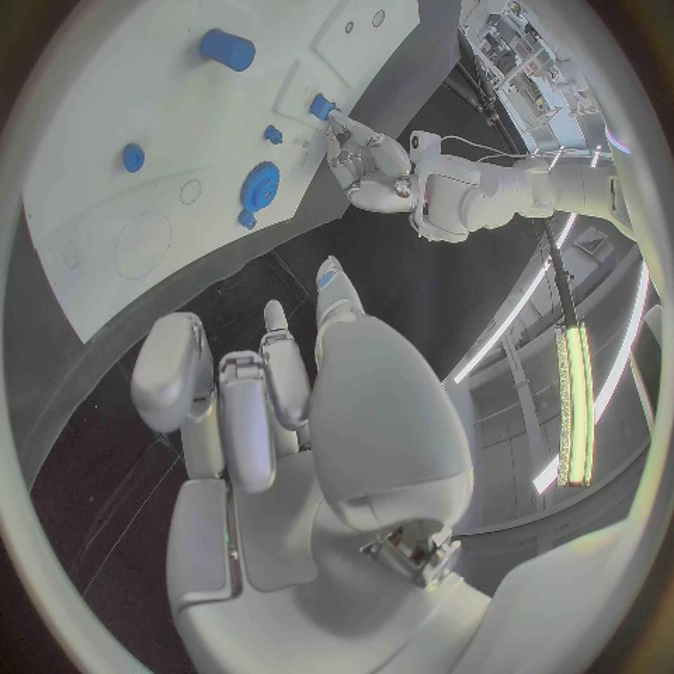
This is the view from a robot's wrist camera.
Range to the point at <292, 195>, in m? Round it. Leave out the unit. 0.32
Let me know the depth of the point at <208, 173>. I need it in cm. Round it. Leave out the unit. 14
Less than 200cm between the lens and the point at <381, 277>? Yes
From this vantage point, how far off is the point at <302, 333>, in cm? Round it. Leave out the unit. 93
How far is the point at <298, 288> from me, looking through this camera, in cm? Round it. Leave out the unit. 95
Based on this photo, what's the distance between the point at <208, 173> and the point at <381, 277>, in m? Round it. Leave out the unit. 0.98
